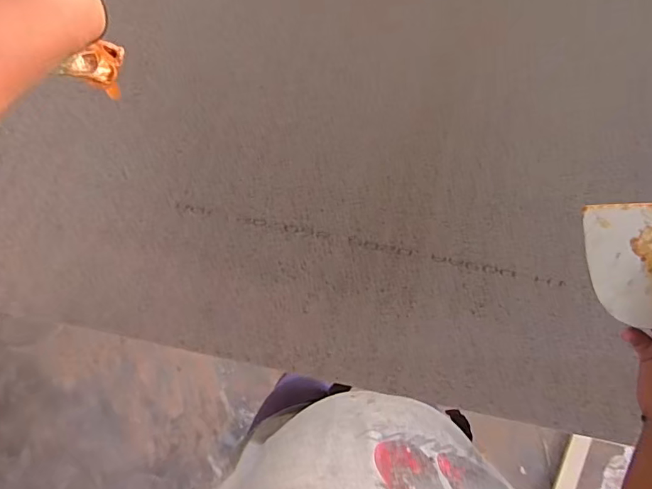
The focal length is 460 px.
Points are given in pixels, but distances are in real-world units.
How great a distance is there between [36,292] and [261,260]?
1.026 feet

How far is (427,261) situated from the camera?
63.3 centimetres

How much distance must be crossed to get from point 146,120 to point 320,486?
639mm

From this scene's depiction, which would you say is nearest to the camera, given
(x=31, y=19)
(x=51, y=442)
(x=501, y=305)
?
(x=31, y=19)

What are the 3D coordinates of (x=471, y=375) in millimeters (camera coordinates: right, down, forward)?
(186, 165, 580)

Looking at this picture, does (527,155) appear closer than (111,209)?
Yes

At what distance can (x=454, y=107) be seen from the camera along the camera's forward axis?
0.670 m

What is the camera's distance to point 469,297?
24.10 inches

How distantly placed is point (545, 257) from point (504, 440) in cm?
93.2

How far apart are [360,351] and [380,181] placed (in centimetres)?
24.2

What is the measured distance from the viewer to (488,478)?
35.2 centimetres

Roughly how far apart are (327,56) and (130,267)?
0.437 metres

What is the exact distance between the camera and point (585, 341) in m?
0.570

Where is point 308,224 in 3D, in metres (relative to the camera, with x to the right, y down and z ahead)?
(-0.023, -0.031, 0.675)

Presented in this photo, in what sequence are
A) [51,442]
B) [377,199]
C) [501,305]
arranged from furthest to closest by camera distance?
[51,442]
[377,199]
[501,305]

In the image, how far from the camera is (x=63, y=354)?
154.7cm

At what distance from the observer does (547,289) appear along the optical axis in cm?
59.4

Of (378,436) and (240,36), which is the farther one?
(240,36)

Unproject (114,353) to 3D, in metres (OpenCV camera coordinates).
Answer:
(-0.629, 0.319, 1.528)

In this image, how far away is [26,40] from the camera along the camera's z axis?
0.885 ft

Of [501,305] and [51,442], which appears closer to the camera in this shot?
[501,305]

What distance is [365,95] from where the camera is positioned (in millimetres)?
698

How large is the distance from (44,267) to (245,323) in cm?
30.2
